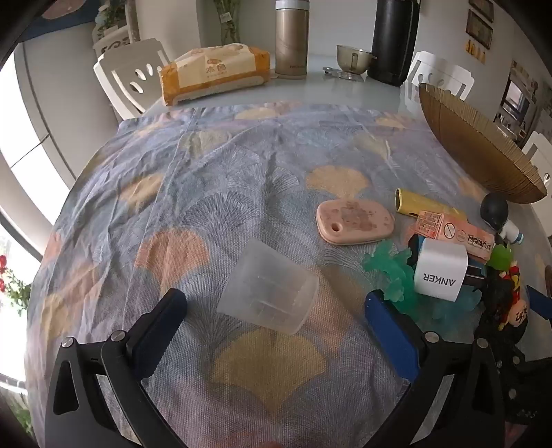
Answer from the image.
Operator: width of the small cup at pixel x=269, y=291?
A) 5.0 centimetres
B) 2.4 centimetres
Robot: A)
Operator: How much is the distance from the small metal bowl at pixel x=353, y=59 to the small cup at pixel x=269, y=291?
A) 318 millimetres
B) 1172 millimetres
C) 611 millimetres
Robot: C)
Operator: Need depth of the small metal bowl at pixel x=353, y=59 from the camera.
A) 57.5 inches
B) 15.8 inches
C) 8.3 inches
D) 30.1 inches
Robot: B)
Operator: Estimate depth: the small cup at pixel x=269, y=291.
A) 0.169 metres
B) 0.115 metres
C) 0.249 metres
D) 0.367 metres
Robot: B)
